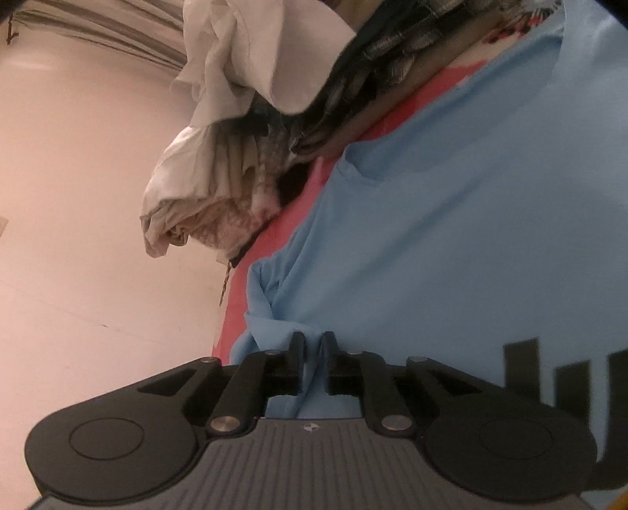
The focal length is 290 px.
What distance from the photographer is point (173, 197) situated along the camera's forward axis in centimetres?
28.6

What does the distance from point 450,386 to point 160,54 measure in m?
1.781

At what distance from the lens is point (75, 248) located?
0.880m

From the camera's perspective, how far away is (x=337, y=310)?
17.5cm

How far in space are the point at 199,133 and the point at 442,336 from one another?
309 millimetres

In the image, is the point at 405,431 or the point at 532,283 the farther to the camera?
the point at 532,283

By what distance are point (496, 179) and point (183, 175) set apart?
0.951 ft

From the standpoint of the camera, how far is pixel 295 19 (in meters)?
0.118

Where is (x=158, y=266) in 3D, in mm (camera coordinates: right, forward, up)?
(-620, 1072, 15)

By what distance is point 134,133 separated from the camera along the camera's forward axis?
3.769 ft

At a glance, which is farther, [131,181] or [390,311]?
[131,181]

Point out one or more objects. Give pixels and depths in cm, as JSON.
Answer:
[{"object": "pale wall", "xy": [78, 274], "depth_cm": 86.0}]

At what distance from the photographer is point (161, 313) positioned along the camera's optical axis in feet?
3.332

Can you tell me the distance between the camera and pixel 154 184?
0.999ft

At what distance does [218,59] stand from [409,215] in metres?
0.177

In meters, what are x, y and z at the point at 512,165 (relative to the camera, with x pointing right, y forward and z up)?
(0.089, 0.102, 0.047)

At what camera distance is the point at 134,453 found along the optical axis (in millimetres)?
43

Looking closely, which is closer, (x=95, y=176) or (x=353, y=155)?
(x=353, y=155)
